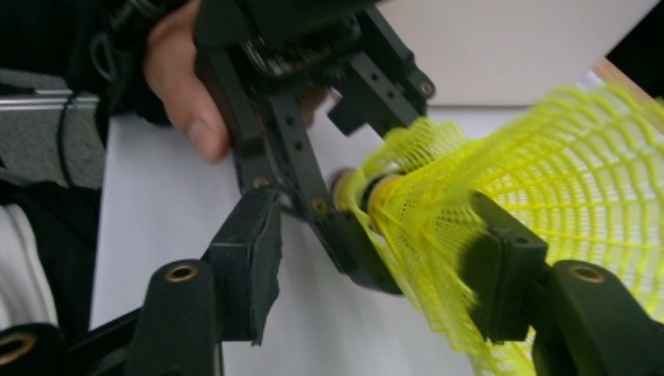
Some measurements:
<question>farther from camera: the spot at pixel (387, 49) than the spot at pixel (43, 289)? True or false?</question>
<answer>False.</answer>
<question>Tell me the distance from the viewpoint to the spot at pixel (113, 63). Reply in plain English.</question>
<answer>I'd say 6.9 inches.</answer>
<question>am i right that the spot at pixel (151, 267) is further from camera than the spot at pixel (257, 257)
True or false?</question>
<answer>True.</answer>
